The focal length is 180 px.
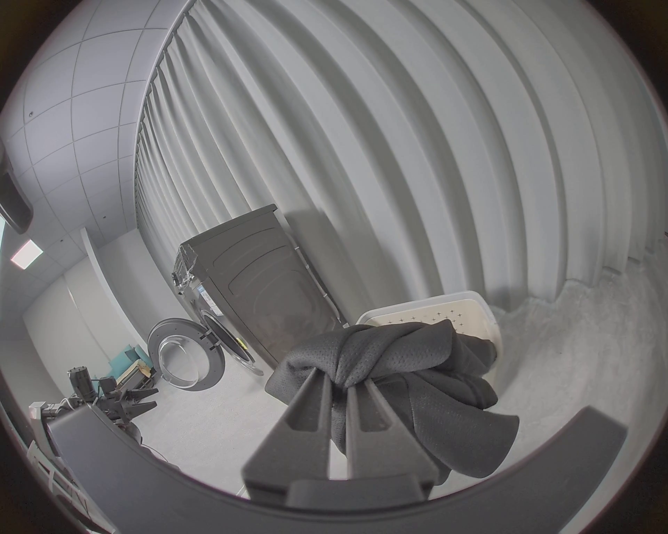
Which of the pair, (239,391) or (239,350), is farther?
(239,391)

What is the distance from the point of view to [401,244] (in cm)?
68.7

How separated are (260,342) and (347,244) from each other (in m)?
0.512

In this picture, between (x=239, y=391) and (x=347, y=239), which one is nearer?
(x=347, y=239)

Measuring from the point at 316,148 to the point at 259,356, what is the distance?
0.813 meters

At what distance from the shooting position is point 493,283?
620 millimetres

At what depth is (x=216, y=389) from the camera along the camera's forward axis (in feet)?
3.741

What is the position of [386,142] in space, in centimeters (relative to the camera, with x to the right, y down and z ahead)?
(18.6, -45.5, 56.4)

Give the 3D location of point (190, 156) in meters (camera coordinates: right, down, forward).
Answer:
(-1.048, -0.796, 0.952)

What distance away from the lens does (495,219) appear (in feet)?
1.621

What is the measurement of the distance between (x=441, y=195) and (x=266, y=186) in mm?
768

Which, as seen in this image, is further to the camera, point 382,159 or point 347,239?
point 347,239

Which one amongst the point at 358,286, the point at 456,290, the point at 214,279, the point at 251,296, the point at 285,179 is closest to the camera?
the point at 214,279

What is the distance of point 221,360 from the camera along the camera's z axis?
2.674 feet

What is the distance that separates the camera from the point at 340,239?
2.516ft

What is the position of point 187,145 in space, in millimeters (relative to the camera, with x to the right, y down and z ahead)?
(-1078, -882, 917)

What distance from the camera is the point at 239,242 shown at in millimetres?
562

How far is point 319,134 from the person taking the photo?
654mm

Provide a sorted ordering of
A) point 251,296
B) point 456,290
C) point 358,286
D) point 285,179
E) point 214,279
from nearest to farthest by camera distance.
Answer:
point 214,279 → point 251,296 → point 456,290 → point 285,179 → point 358,286

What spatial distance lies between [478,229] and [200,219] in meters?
1.774

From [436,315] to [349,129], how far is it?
67.9 centimetres

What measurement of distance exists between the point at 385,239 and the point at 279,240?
0.449 meters

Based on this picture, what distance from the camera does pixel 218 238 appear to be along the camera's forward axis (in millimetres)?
506
